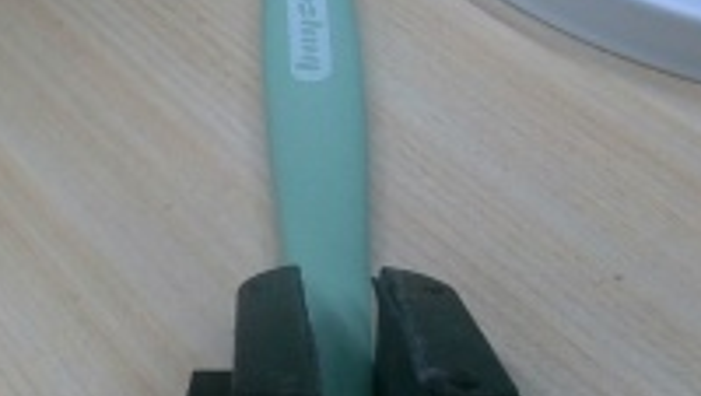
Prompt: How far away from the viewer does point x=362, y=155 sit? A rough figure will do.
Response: It's roughly 122 mm from the lens.

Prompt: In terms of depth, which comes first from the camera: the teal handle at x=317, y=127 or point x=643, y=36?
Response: The nearer one is the teal handle at x=317, y=127.

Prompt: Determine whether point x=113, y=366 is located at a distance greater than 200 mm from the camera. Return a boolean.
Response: False

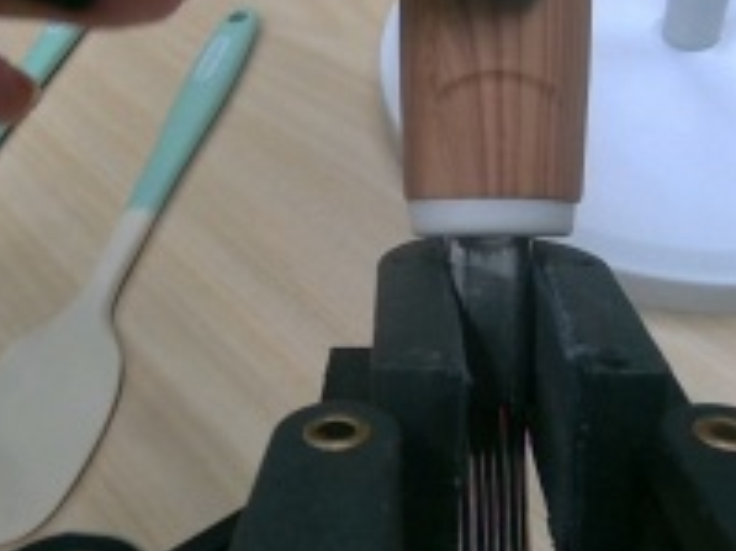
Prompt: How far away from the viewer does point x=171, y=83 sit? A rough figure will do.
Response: It's roughly 302 mm from the lens.

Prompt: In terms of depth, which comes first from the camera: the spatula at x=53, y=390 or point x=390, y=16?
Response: The nearer one is the spatula at x=53, y=390.

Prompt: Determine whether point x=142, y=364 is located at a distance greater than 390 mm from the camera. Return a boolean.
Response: False

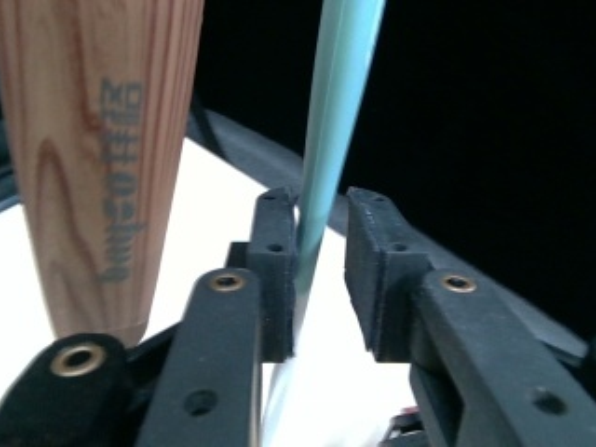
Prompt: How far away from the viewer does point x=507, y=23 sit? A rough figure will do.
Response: It's roughly 800 mm from the lens.

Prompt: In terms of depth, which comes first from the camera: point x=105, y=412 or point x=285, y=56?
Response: The nearer one is point x=105, y=412.

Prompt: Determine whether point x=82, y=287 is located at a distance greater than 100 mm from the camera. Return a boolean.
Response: False

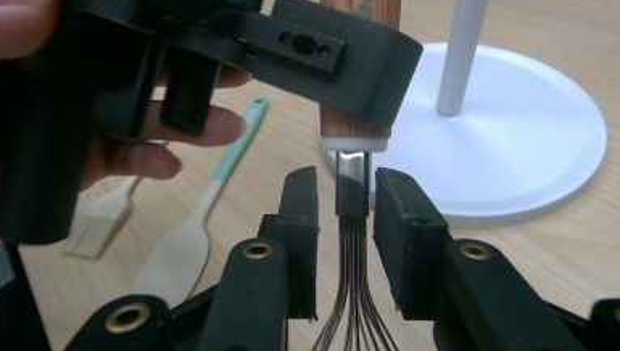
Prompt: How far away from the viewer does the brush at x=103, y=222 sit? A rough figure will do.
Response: It's roughly 254 mm from the lens.

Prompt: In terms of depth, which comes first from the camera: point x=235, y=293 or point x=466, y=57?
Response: The nearer one is point x=235, y=293.

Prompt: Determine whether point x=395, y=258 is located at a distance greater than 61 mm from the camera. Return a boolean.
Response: True

